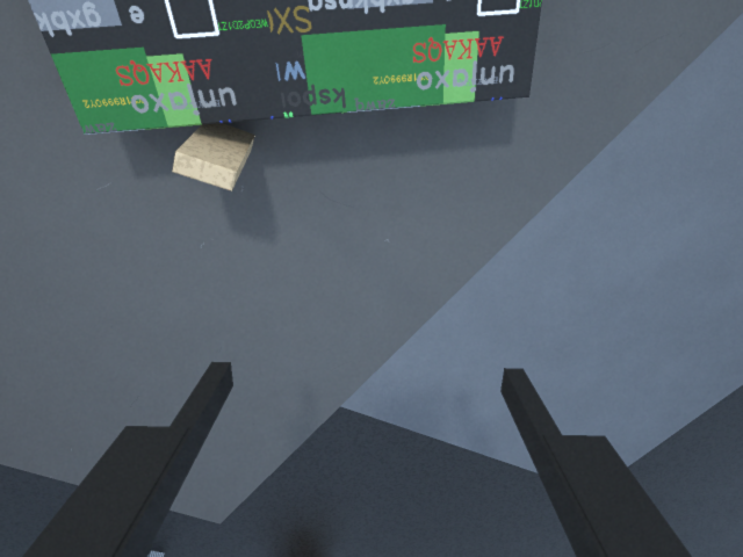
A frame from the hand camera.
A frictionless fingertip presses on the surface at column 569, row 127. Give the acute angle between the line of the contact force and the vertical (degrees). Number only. 0
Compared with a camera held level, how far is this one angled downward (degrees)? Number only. 57
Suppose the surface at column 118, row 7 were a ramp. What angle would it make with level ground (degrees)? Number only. 0
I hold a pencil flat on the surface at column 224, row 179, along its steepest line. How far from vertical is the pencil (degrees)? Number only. 90
